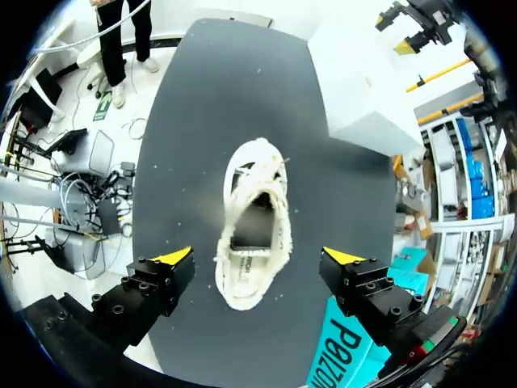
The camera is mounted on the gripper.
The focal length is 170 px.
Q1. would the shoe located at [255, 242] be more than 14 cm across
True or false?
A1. False.

